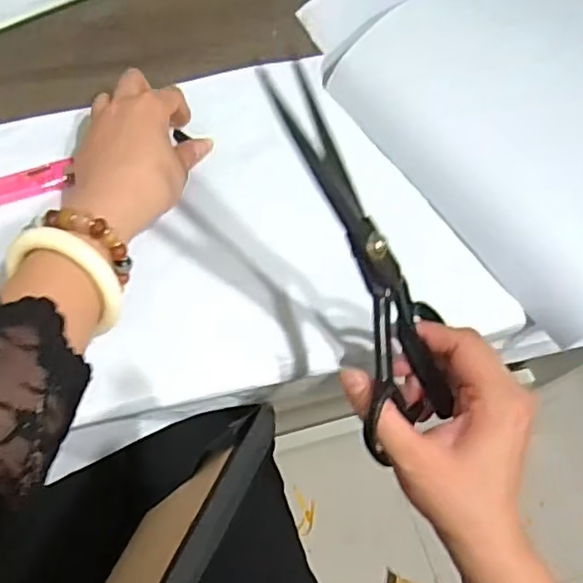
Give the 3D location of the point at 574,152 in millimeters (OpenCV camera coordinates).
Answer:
(225, -108, 632)

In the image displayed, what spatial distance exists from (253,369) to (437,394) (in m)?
0.119

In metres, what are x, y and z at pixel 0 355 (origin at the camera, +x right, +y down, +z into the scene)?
(-0.146, 0.031, 0.283)

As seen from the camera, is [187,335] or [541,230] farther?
[541,230]

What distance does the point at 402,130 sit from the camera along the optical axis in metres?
0.594

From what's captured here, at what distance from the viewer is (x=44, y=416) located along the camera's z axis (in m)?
0.287

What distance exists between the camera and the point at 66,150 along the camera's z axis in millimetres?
483

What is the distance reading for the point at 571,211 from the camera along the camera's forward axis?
0.607 meters

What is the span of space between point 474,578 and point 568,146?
40.5 centimetres

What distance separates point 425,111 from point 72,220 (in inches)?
14.26

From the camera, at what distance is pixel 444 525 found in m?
0.365

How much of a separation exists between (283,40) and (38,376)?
42.3cm

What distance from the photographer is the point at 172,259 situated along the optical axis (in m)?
0.465

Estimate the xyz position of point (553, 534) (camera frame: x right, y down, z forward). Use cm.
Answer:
(45.9, 45.6, 121.7)

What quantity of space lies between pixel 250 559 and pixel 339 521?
2.133ft

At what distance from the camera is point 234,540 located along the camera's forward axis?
0.488 metres

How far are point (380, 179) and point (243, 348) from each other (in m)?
0.199

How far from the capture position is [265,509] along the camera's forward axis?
509 mm

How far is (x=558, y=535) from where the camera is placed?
1216mm
